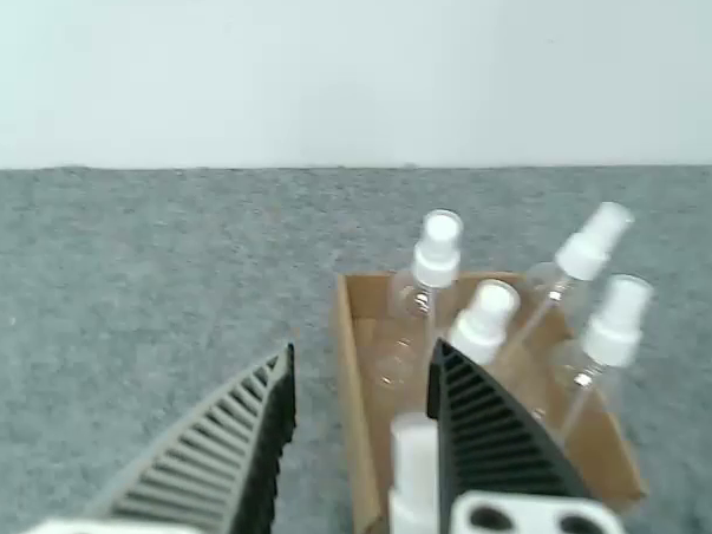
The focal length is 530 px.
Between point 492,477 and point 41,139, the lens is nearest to point 492,477.
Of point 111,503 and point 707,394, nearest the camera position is point 111,503.
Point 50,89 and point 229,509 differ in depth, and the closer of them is point 229,509.
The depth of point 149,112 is 55.0 centimeters.
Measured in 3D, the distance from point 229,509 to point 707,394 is 47.1 centimeters.
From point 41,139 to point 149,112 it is 11.2 centimeters.
